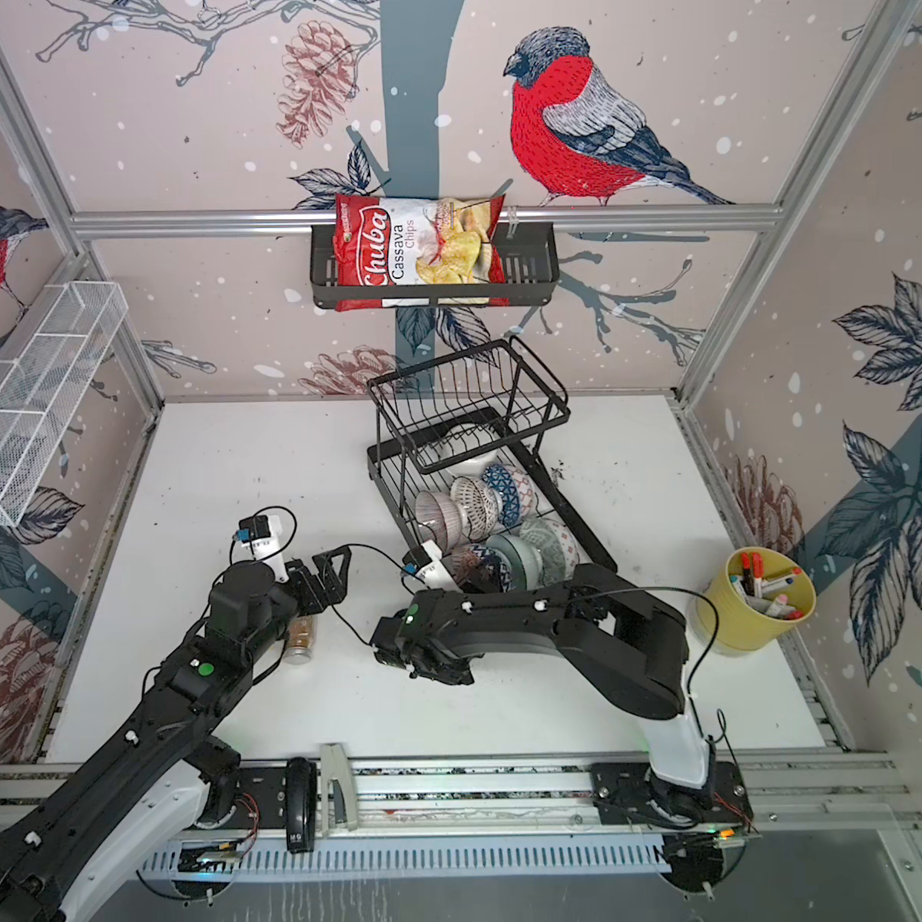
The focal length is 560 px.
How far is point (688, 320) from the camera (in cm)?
112.5
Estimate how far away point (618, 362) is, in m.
1.220
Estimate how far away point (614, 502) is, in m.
1.059
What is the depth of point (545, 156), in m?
0.902
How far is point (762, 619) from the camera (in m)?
0.752
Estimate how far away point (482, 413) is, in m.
1.162
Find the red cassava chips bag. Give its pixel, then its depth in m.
(379, 240), 0.888 m
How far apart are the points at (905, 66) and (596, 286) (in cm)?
48.4
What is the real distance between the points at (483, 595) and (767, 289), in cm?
79.1
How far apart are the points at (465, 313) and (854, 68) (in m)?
0.662
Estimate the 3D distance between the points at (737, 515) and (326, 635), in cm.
82.4
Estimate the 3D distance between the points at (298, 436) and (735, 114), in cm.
96.1
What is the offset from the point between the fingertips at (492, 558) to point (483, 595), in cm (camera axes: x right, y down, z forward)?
-3.0, 3.0, -9.9
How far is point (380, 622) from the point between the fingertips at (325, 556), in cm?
12.4
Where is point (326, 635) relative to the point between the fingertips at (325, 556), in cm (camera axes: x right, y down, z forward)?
-0.9, 14.2, 8.2
